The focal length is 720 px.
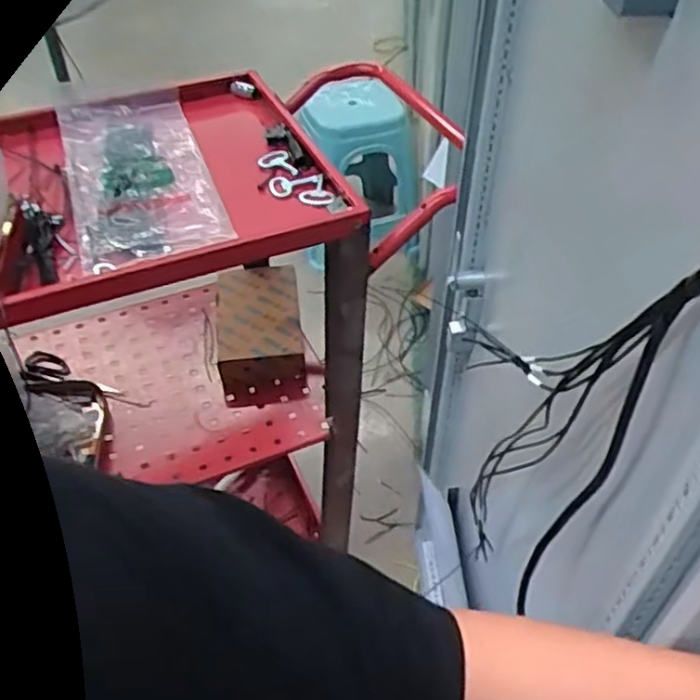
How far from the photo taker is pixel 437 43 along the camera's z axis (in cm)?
246.4

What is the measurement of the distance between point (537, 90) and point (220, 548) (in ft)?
1.818

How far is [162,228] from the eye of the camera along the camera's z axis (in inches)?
30.19

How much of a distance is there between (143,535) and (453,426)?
29.44 inches

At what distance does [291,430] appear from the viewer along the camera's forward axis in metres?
1.042

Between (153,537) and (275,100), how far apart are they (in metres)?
0.827

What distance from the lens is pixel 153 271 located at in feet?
2.392

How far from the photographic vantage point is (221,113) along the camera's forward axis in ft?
3.145

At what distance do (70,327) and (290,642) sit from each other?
964 mm

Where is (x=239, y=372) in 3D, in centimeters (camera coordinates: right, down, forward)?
(-16.5, 3.4, 107.8)

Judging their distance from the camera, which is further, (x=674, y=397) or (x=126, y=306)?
(x=126, y=306)

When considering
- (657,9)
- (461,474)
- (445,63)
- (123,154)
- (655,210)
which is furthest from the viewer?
(445,63)

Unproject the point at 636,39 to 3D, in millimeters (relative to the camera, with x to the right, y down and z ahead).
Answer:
(167, -181, 417)

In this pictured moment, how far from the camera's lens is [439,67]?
2.622 metres

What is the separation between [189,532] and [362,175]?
1.901 meters

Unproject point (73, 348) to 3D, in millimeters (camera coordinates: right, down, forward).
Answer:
(-430, -2, 1115)

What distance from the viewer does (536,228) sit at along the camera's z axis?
30.95 inches

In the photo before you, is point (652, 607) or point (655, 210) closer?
point (652, 607)

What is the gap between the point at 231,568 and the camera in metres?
0.299

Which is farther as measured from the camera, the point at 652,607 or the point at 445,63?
the point at 445,63

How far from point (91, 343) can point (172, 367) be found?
134 mm

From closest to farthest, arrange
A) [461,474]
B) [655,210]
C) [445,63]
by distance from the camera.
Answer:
1. [655,210]
2. [461,474]
3. [445,63]

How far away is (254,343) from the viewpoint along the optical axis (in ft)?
3.496
